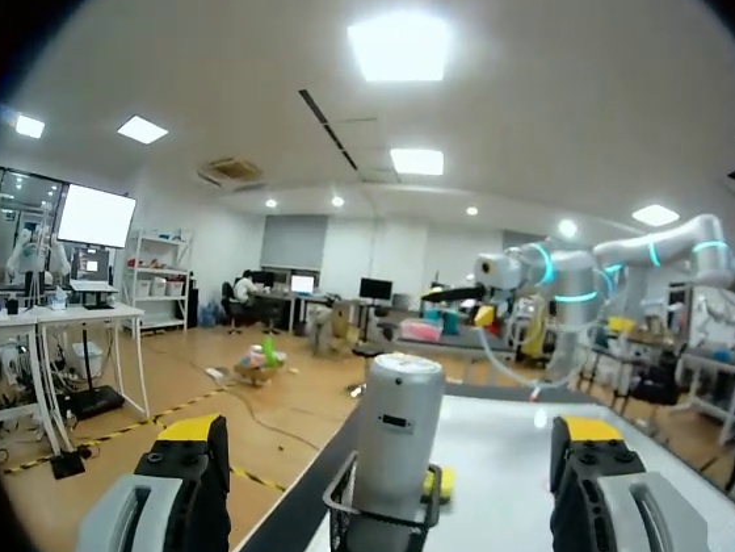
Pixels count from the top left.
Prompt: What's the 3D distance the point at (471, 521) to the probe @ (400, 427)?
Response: About 0.21 meters.

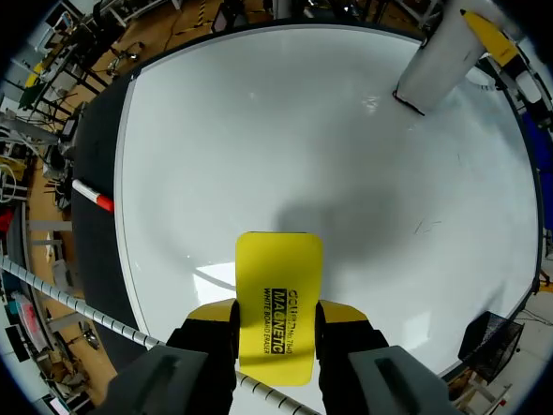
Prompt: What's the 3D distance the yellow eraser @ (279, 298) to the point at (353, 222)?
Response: About 0.11 meters.

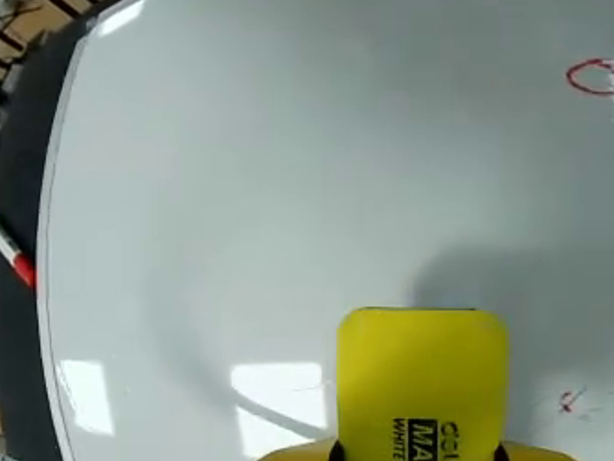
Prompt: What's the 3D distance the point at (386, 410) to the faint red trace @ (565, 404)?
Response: About 0.10 meters.

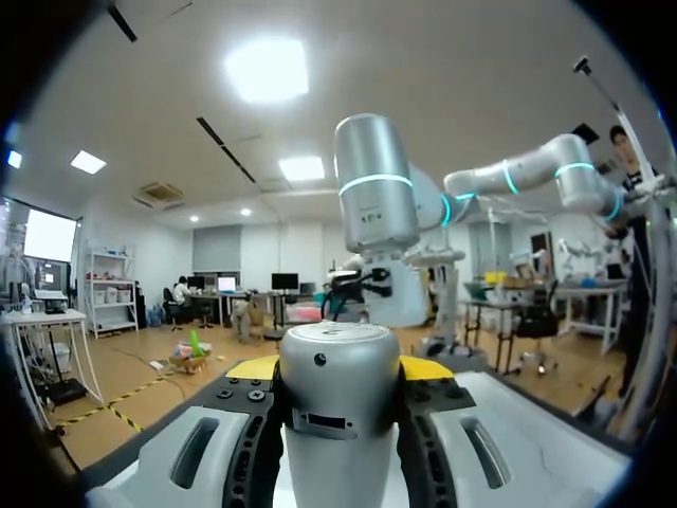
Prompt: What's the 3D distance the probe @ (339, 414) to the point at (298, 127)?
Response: About 2.63 meters.

